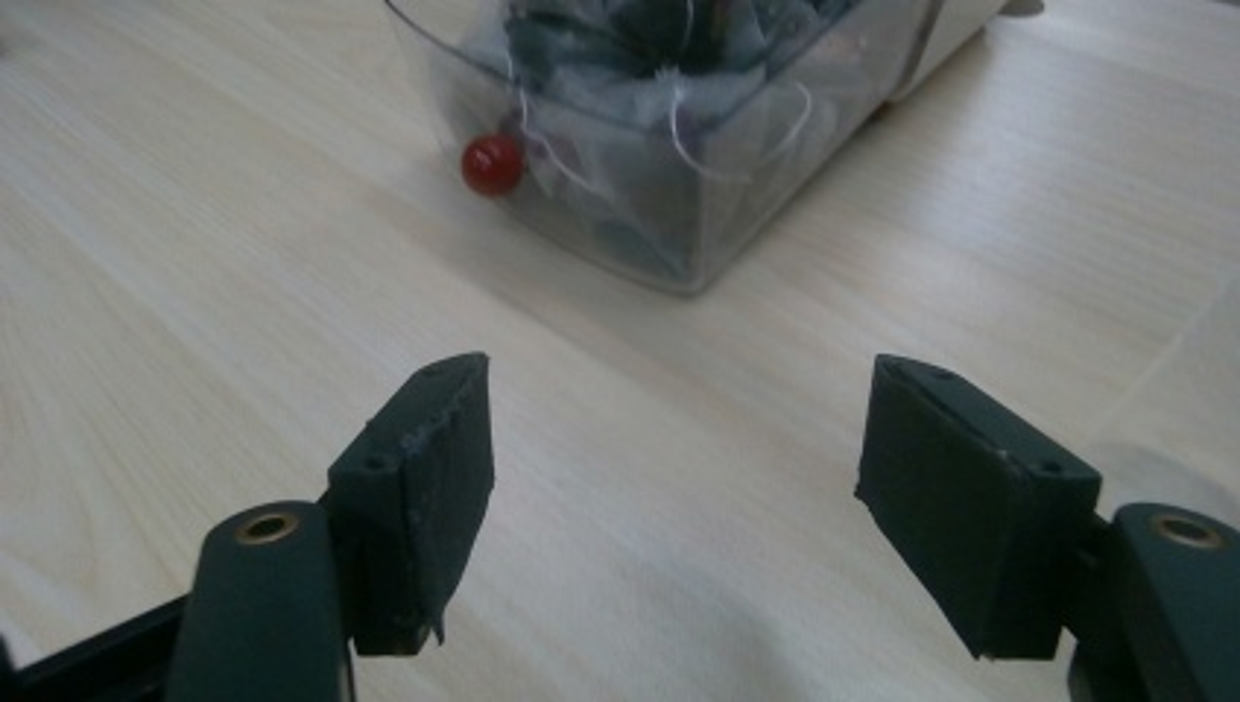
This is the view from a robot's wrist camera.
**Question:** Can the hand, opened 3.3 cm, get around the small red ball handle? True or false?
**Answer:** True.

